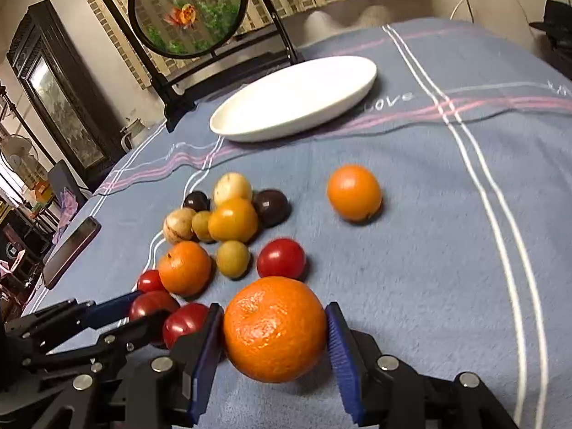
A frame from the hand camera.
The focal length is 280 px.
Q: Tell me the width of the mandarin in the real world.
(A) 395 millimeters
(B) 186 millimeters
(C) 41 millimeters
(D) 87 millimeters
A: C
